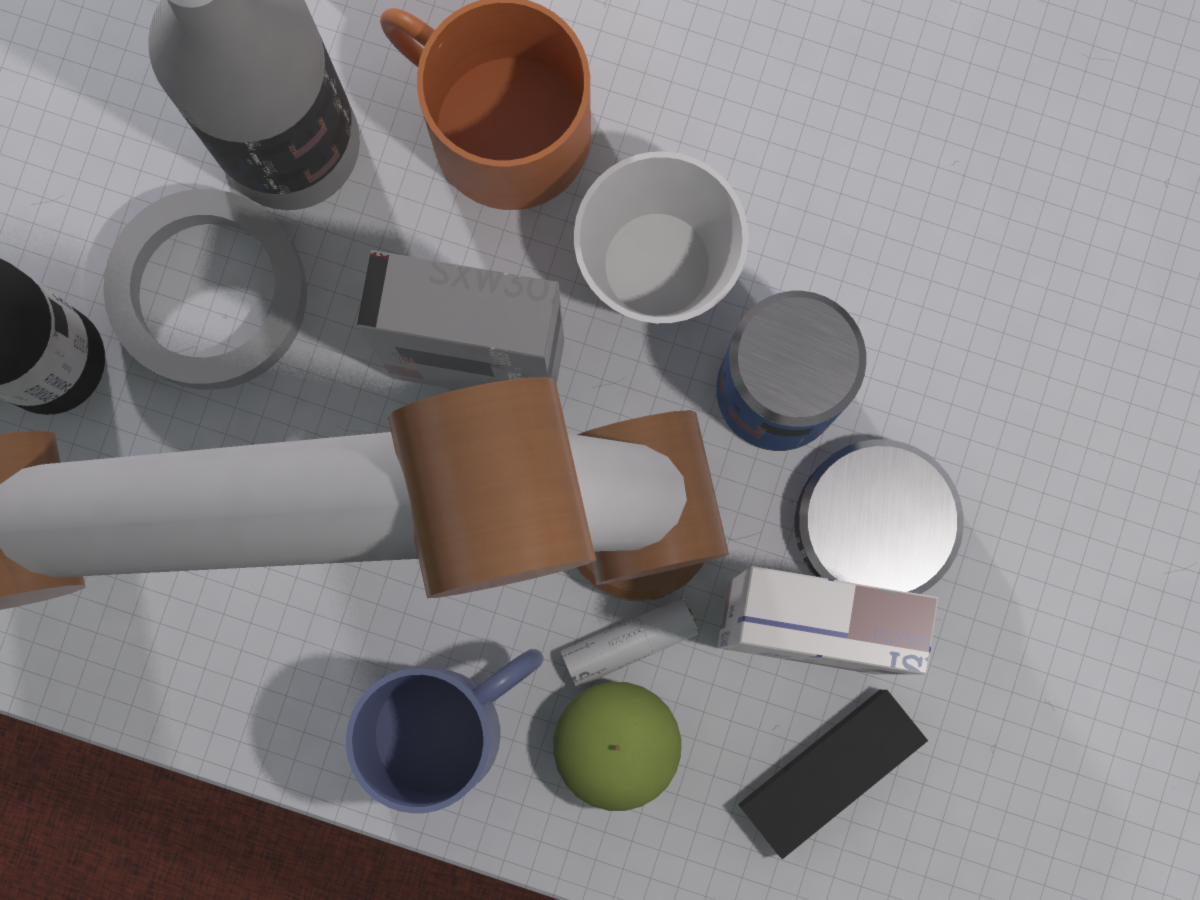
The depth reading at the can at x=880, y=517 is 112 centimetres.
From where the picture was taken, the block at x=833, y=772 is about 111 centimetres away.
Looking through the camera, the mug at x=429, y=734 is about 114 centimetres away.
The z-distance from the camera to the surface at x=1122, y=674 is 114 centimetres.
